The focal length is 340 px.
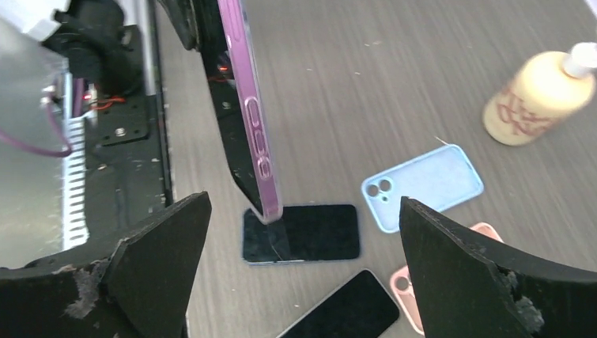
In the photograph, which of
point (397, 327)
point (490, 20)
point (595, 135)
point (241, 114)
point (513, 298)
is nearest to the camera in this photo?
point (513, 298)

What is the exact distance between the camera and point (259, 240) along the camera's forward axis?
0.424 metres

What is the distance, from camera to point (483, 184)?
0.449 m

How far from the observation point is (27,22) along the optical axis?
356 mm

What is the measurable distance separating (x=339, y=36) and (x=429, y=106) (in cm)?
17.8

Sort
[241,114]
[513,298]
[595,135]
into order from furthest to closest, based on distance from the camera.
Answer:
[595,135], [241,114], [513,298]

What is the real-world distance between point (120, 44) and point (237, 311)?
1.166ft

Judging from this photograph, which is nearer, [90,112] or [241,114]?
[241,114]

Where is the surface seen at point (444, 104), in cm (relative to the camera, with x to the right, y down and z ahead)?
(21.4, -9.5, 49.1)

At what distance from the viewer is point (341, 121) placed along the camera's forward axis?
1.590 ft

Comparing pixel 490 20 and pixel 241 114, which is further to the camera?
pixel 490 20

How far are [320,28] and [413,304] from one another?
42.1 cm

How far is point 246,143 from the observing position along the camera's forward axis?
0.588ft

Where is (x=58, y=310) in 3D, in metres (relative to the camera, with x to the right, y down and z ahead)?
(-0.043, 0.026, 0.063)

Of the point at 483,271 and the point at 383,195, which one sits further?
the point at 383,195

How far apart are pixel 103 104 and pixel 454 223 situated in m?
0.512

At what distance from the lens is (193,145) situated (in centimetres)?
47.8

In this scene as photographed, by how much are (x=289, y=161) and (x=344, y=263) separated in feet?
0.493

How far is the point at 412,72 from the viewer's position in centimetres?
51.0

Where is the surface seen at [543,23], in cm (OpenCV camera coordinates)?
(40.1, -23.8, 53.7)

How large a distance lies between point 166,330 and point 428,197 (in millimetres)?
395

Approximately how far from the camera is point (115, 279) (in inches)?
3.17

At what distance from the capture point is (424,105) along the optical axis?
19.31 inches
